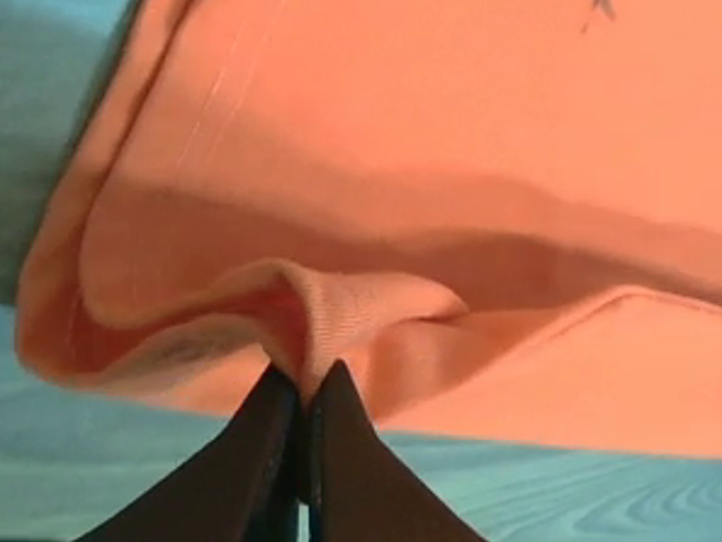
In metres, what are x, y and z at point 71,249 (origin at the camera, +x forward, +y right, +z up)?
(0.163, -0.050, 0.004)

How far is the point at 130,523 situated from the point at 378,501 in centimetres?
2.2

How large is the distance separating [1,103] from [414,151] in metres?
0.089

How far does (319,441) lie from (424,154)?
110 millimetres

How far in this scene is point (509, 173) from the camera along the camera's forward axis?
0.226m

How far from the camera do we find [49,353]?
168 millimetres

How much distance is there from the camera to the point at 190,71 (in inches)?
6.18

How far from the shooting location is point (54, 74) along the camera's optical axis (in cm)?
14.6

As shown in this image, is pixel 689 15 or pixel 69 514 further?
pixel 689 15

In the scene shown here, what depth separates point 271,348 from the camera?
0.150m

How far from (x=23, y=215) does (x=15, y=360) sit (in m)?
0.029

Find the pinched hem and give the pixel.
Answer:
(368, 305)

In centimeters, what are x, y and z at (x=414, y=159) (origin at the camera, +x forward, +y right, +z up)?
(20.3, 1.1, 2.4)

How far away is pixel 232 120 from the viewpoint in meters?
0.168

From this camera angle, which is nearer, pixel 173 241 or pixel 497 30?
pixel 173 241

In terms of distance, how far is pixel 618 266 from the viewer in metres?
0.279

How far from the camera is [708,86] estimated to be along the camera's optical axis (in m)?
0.259

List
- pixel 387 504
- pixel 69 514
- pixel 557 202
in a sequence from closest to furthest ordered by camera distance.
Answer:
pixel 387 504 < pixel 69 514 < pixel 557 202
